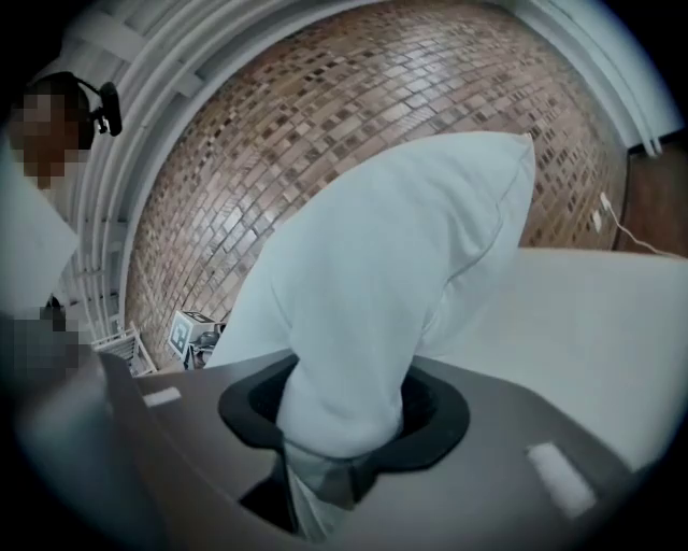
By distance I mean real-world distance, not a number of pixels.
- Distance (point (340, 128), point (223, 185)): 53cm
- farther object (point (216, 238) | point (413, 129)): point (216, 238)
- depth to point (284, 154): 50cm
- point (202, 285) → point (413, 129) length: 108cm
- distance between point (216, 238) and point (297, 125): 56cm
